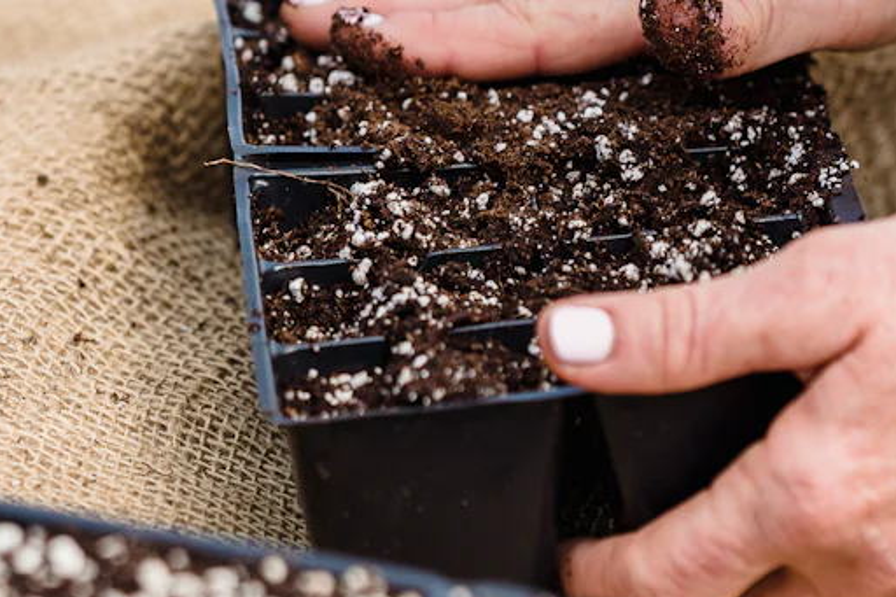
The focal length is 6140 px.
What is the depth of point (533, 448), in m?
1.186
